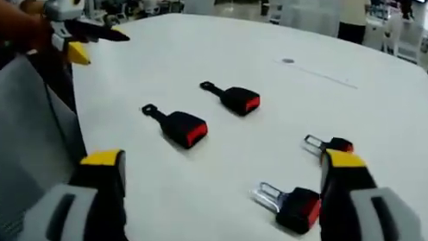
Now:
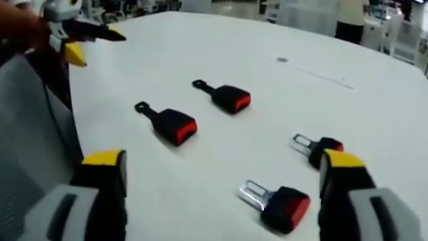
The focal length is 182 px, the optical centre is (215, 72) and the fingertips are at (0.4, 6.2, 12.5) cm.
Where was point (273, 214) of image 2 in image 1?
[288, 215]
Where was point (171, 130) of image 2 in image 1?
[181, 133]
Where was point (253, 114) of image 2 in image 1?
[262, 115]
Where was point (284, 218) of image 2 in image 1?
[299, 219]
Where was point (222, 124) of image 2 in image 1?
[232, 126]
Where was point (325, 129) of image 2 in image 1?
[333, 128]
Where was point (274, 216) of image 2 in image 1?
[289, 217]
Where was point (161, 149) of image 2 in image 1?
[171, 152]
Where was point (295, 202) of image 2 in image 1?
[311, 203]
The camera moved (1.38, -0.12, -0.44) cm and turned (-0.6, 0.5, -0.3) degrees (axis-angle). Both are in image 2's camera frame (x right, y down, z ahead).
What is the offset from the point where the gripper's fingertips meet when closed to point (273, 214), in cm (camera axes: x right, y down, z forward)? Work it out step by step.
Same point in image 1: (288, 215)
Lens distortion: too large to triangulate
Depth by eye ≈ 14.1 cm
Right of the camera ≈ 6.1 cm
Down from the camera ≈ 15.0 cm
From the fingertips = (right, down, depth) - fingertips = (6.1, 15.0, 14.1) - (0.4, 6.2, 12.5) = (5.7, 8.8, 1.6) cm
Between the fingers? no
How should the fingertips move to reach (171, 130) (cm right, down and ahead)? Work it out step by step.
Same point in image 1: (181, 133)
Lens distortion: small
With the camera's turn undone = (181, 133) rotated by (0.6, -0.5, 0.3) degrees = (179, 131)
Parallax in x = 179 - 171 = 8 px, too small to triangulate
Depth by eye ≈ 26.1 cm
Right of the camera ≈ -6.7 cm
Down from the camera ≈ 8.9 cm
From the fingertips = (right, down, depth) - fingertips = (-6.7, 8.9, 26.1) - (0.4, 6.2, 12.5) = (-7.1, 2.7, 13.6) cm
Between the fingers? no
